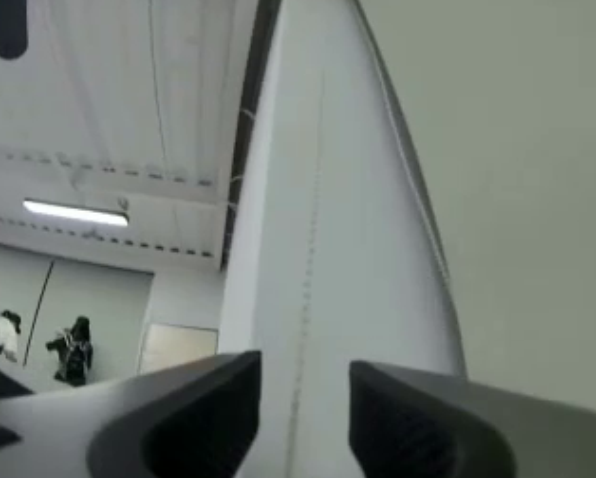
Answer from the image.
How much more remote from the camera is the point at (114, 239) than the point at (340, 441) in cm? 351.2 cm
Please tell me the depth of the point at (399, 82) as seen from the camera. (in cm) 37.6 cm
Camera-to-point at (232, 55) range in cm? 116.8 cm
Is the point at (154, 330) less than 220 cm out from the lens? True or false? false
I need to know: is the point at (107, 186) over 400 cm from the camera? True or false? false
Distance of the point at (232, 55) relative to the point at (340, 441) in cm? 144.4 cm
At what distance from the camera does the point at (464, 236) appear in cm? 24.9 cm
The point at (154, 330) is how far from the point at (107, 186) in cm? 194.0 cm
